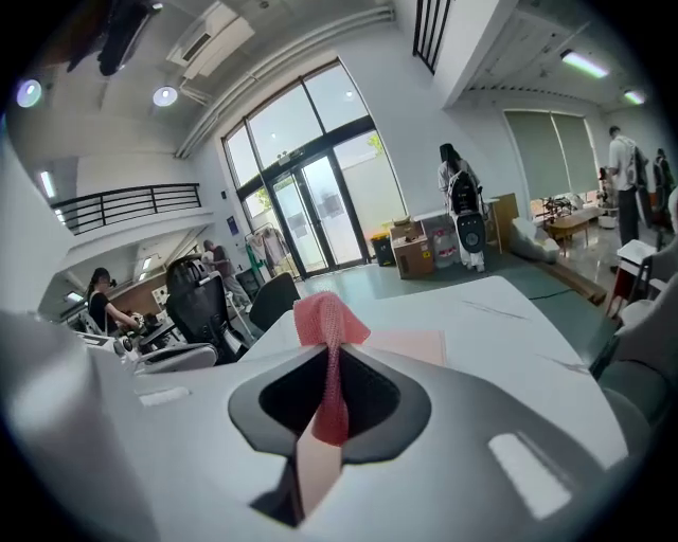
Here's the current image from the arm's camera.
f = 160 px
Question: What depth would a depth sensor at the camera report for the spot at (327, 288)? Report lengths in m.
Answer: 2.71

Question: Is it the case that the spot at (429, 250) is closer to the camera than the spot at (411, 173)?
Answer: Yes

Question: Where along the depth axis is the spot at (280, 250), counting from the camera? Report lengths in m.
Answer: 3.18

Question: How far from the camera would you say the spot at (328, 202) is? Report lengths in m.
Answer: 2.96

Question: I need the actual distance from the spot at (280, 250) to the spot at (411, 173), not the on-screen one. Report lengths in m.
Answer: 2.75

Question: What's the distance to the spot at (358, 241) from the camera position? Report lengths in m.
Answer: 3.00

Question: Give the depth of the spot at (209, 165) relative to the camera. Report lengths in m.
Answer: 3.08

